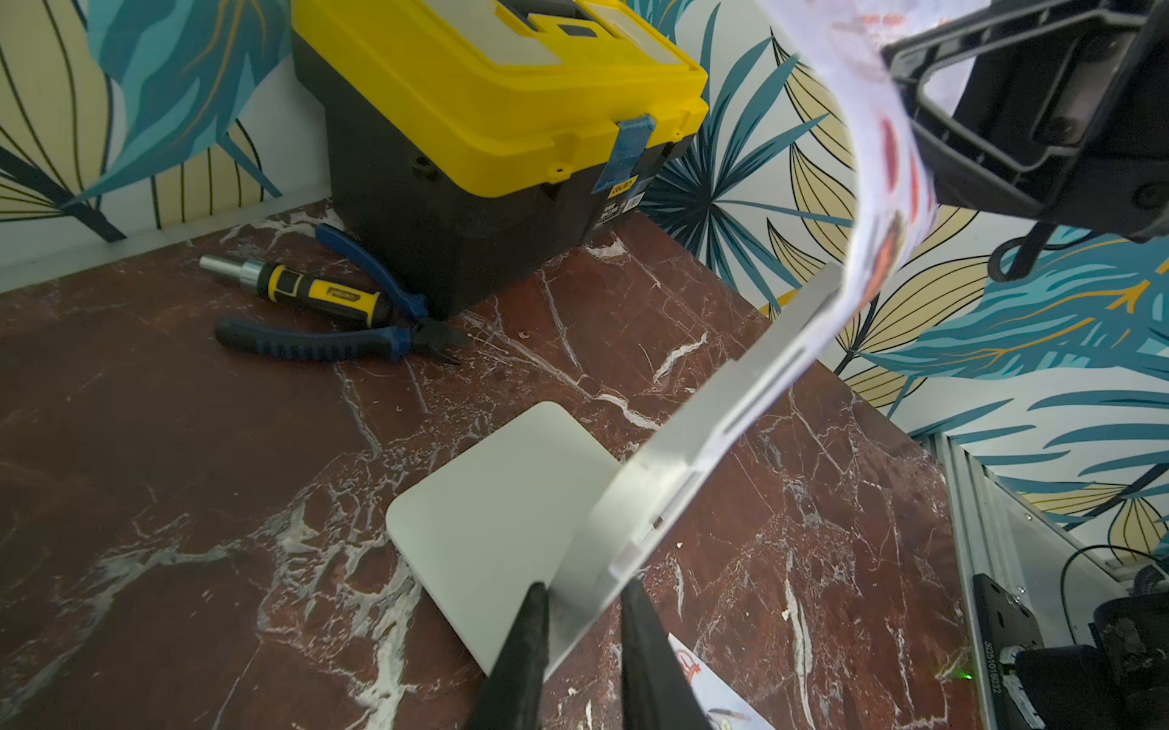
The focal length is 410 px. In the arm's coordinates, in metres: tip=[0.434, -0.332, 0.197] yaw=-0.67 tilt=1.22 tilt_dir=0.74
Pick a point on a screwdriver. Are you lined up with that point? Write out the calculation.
Screwdriver: pixel (297, 288)
Where the gripper would land if lowered vertically: (584, 594)
Gap right in the picture ≈ -0.150 m
Gap up in the picture ≈ 0.196 m
Picture right, in the arm's axes = (cos(yaw), sin(yaw)) = (cos(-0.67), sin(-0.67)) = (0.784, -0.621)
Picture up, in the arm's axes = (-sin(yaw), cos(yaw)) = (0.621, 0.784)
Move = gap right * picture right + gap up * picture up = -0.150 * (0.784, -0.621) + 0.196 * (0.621, 0.784) = (0.004, 0.247) m
New position = tip + move = (0.434, -0.332) + (0.004, 0.247) = (0.438, -0.085) m
Distance to move = sqrt(0.004^2 + 0.247^2) = 0.247 m
Lined up (within 0.02 m)? 0.247 >= 0.02, so no
